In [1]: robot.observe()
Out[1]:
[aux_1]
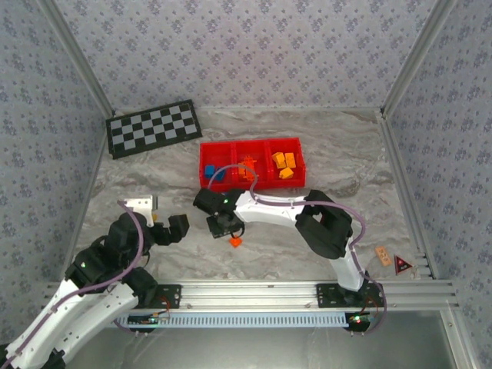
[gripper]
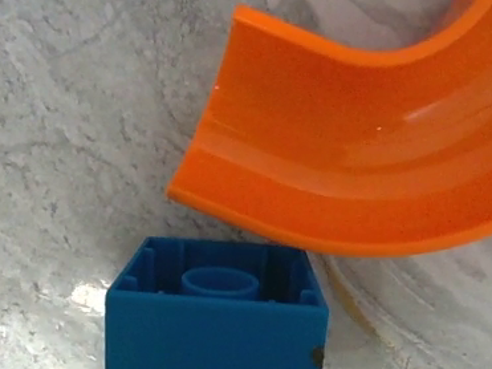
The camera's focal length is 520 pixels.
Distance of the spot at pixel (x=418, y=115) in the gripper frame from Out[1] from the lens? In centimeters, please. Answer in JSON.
{"answer_cm": 8.6}
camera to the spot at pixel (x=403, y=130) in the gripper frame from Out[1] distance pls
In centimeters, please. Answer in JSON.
{"answer_cm": 8.7}
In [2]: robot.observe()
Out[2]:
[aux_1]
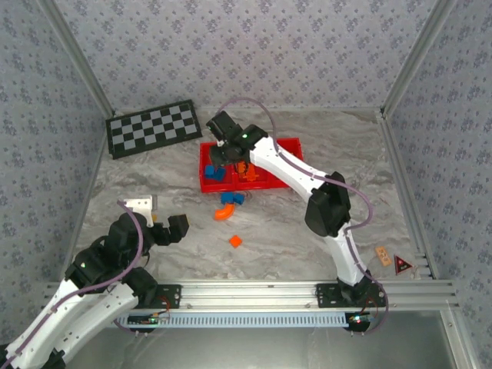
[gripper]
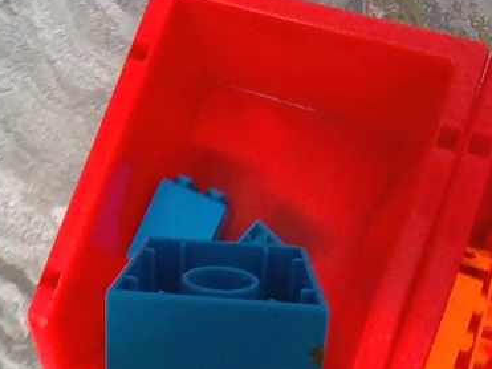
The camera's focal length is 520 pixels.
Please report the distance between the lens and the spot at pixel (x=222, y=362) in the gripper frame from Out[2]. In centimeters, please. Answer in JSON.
{"answer_cm": 7.3}
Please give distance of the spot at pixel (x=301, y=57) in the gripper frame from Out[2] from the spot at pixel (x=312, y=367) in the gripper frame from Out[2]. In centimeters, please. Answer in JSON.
{"answer_cm": 15.9}
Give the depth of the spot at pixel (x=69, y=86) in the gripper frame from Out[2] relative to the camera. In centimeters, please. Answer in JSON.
{"answer_cm": 27.9}
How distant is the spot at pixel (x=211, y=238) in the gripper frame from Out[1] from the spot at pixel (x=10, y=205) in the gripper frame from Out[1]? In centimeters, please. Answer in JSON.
{"answer_cm": 4.3}
